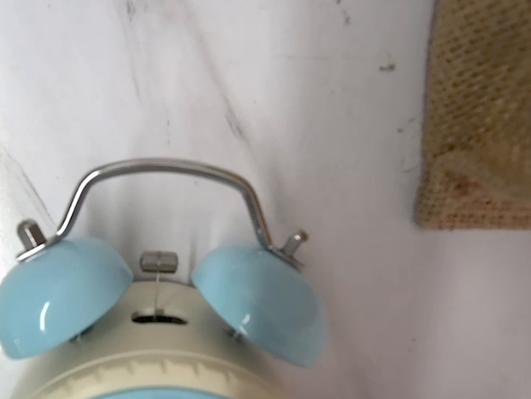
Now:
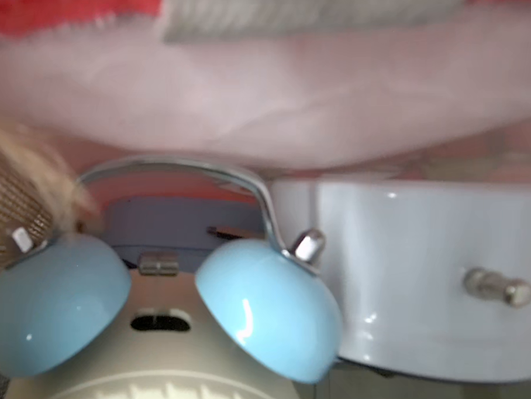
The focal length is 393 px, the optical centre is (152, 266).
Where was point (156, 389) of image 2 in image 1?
moved
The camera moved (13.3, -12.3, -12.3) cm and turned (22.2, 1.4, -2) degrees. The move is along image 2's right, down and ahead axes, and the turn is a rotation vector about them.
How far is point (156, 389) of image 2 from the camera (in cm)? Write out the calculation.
Same point in image 1: it moved, so can't triangulate
Depth by eye ≈ 7.8 cm
